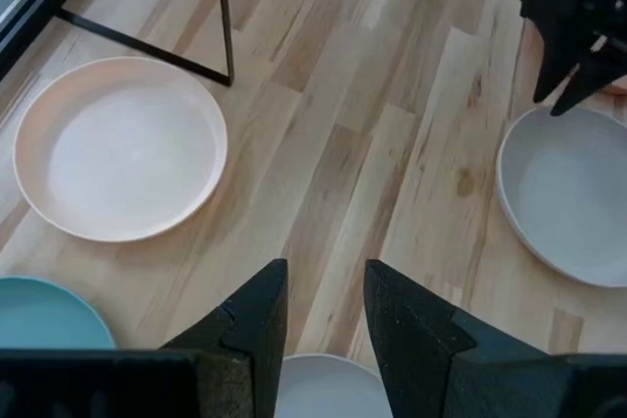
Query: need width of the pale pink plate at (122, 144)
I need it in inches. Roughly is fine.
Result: Looks like 7 inches.
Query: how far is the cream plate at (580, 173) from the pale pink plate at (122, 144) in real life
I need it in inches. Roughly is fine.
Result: I get 19 inches.
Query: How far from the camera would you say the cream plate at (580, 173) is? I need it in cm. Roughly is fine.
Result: Its depth is about 42 centimetres.
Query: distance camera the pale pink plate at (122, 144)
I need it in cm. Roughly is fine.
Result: Around 36 centimetres.
